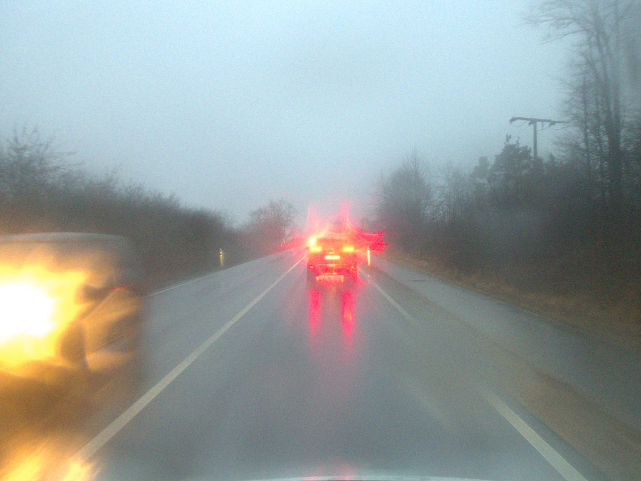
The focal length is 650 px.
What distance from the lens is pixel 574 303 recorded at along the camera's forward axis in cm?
1612

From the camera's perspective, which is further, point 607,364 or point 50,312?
point 607,364

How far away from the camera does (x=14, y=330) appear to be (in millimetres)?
7120

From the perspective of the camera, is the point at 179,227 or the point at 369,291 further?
the point at 179,227

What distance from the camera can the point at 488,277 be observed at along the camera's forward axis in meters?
24.6

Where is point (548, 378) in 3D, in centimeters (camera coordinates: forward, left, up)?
(775, -277, -159)

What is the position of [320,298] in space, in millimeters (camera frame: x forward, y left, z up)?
(21438, -16, -1841)

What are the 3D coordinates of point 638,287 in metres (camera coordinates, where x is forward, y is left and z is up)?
(14.31, -7.17, -1.01)

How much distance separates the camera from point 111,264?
9373 mm

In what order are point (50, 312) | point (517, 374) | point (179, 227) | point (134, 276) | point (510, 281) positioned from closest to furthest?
point (50, 312) → point (517, 374) → point (134, 276) → point (510, 281) → point (179, 227)

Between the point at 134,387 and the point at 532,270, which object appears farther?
the point at 532,270

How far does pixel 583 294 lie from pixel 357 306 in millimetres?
7615

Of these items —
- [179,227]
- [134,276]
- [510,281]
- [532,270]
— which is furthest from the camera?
[179,227]

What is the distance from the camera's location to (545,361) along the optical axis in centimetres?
908

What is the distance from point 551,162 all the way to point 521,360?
37.7 m

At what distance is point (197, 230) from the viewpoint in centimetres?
4965

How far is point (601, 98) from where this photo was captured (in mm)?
39398

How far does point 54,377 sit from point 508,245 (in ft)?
139

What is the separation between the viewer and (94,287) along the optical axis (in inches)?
298

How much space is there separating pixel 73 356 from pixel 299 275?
14.2 metres

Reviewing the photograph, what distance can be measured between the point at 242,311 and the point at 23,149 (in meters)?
37.6

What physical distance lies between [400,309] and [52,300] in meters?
8.47

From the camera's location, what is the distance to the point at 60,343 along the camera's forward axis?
7.22m
